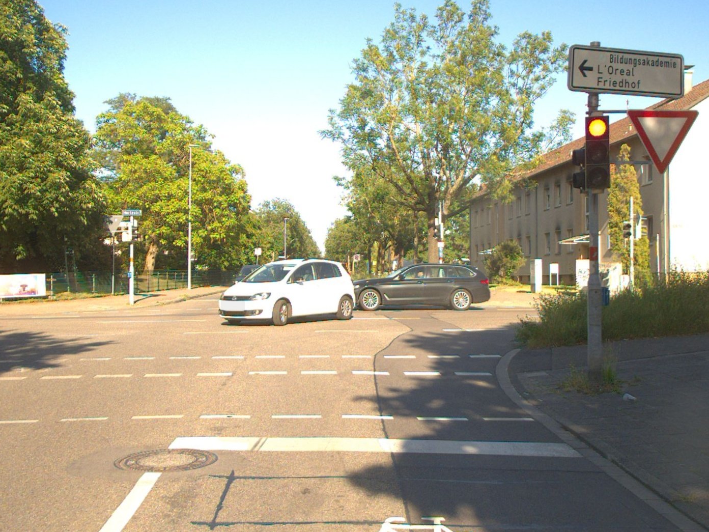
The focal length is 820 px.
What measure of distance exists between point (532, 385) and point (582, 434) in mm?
2847

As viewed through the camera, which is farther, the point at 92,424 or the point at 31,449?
the point at 92,424

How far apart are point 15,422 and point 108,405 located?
1.04 metres

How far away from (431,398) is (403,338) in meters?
6.97

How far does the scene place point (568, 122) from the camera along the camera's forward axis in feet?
124

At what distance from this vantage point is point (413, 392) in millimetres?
9626

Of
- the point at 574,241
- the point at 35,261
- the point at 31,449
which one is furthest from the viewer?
the point at 574,241

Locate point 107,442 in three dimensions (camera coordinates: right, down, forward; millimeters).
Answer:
(-2080, 1415, 6905)

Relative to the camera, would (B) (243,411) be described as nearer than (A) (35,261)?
Yes

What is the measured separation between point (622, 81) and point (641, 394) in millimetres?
3529

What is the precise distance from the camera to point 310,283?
2106 cm

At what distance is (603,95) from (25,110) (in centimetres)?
2406

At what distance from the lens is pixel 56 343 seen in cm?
1621

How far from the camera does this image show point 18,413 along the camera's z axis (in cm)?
847

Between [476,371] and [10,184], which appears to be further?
[10,184]

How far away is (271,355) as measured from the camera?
1341cm

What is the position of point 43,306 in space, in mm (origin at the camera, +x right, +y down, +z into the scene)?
(-11557, 1433, 30443)

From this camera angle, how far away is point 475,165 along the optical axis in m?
36.3

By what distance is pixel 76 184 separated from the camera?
104ft

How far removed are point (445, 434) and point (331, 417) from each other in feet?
3.96

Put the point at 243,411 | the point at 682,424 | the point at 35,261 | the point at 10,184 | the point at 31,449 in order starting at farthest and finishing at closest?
the point at 35,261, the point at 10,184, the point at 243,411, the point at 682,424, the point at 31,449

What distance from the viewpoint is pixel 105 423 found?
308 inches

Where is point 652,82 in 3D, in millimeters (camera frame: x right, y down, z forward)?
(3560, -2092, 9808)
